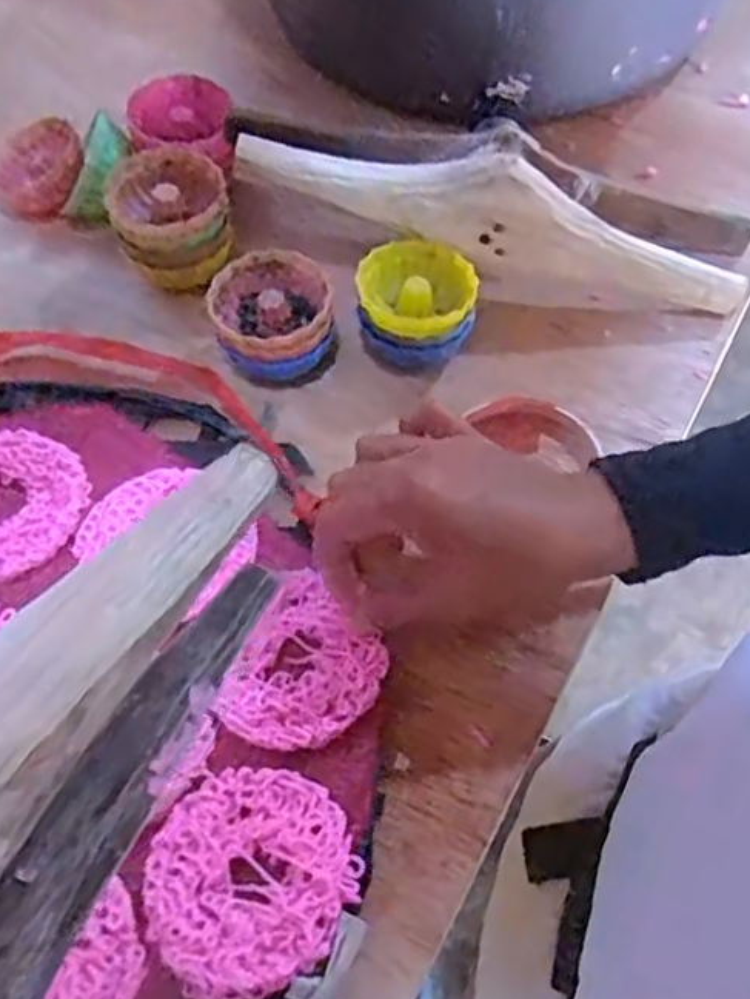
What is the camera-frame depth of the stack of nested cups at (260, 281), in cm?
46.2
